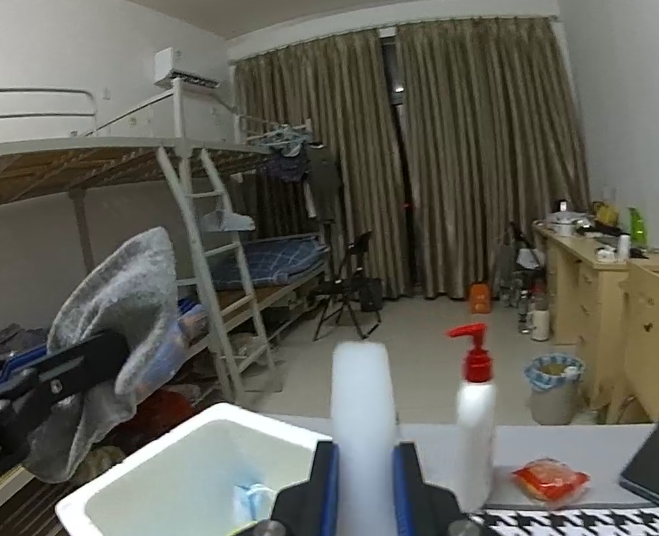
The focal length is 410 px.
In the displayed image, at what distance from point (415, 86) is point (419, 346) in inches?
95.12

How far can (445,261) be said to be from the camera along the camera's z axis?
12.222ft

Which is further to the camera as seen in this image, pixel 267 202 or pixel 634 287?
pixel 267 202

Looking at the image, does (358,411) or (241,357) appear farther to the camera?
(241,357)

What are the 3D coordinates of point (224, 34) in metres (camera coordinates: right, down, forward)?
(-1.184, -2.633, 3.898)

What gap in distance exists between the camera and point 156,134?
120.85 inches

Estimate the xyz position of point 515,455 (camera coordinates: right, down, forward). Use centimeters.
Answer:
(22.7, 22.2, 42.1)

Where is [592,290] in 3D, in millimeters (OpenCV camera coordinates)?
(1187, 55, 1585)

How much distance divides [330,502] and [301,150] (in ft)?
10.246

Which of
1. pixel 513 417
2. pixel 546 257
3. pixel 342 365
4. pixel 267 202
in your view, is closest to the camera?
pixel 342 365

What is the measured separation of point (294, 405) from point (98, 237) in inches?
69.77

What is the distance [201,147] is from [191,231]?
1.853 feet

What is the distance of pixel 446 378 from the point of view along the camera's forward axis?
218.8 cm

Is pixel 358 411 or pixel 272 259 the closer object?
pixel 358 411

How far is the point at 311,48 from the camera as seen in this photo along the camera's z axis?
3.754m

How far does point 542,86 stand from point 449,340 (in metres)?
2.508

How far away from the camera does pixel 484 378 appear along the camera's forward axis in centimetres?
33.8

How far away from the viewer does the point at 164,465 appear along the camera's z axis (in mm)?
272

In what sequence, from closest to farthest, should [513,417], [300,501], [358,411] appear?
[300,501] → [358,411] → [513,417]

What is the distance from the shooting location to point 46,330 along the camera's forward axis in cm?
183.0

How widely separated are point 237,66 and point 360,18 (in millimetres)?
1388

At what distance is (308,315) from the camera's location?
3739 millimetres

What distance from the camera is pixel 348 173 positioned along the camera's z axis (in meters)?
3.870
